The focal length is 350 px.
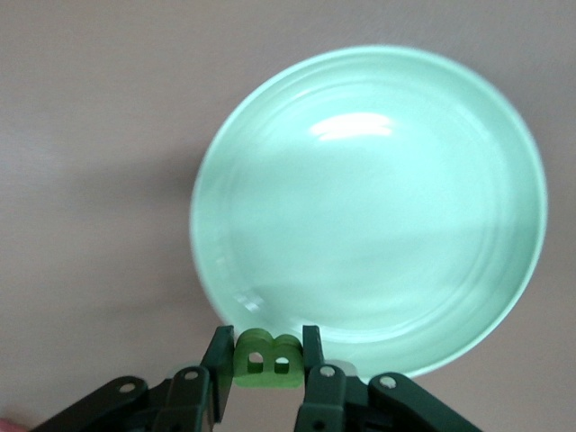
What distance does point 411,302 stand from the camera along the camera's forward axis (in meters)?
0.226

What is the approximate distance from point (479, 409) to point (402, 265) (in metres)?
0.130

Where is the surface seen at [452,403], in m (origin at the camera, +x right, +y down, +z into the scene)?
(0.118, 0.135, 0.250)

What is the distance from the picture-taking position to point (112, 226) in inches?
8.92

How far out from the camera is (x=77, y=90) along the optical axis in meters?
0.207

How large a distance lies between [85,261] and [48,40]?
0.136 meters

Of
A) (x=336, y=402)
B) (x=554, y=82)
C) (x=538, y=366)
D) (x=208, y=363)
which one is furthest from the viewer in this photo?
(x=538, y=366)

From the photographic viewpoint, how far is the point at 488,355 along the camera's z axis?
239 mm

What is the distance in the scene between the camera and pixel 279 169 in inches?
8.32

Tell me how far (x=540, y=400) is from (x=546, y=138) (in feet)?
0.606

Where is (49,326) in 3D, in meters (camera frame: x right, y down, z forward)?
(-0.172, 0.078, 0.247)

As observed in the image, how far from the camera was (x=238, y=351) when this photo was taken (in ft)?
0.481

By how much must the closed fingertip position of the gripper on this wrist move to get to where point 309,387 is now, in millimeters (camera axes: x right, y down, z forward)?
(17, -7, -55)

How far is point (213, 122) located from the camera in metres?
0.209

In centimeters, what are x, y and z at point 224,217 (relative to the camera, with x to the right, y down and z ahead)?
(-4.0, 0.0, 21.3)

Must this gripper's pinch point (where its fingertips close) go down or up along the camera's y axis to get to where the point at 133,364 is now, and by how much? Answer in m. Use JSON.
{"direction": "down", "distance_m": 0.047}

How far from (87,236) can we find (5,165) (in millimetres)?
66

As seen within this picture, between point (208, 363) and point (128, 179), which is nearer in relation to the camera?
point (208, 363)

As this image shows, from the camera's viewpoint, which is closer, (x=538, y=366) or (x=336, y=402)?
(x=336, y=402)

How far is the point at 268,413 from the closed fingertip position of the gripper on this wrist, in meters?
0.128

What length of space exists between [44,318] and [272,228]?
17.7 cm

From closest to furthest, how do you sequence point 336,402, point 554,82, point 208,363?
point 336,402, point 208,363, point 554,82

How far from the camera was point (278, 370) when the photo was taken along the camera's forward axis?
148 mm

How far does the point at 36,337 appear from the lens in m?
0.249

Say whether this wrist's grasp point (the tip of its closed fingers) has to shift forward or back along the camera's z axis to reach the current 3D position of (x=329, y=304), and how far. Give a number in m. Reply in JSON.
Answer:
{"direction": "forward", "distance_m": 0.066}

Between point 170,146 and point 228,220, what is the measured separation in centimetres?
5.8
